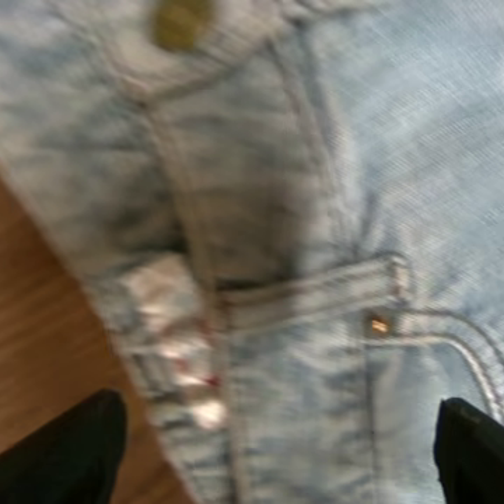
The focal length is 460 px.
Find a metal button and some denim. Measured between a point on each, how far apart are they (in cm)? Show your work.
Metal button: at (172, 23), depth: about 12.0 cm
Denim: at (433, 167), depth: about 13.3 cm
Difference in the image plane: about 8.1 cm
Depth difference = 13.3 - 12.0 = 1.3 cm
Straight-line distance = sqrt(difference in the image plane^2 + depth difference^2) = sqrt(8.1^2 + 1.3^2) = 8.2 cm
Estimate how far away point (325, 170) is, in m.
0.131
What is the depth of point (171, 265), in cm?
13.4
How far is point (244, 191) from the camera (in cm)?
13.1
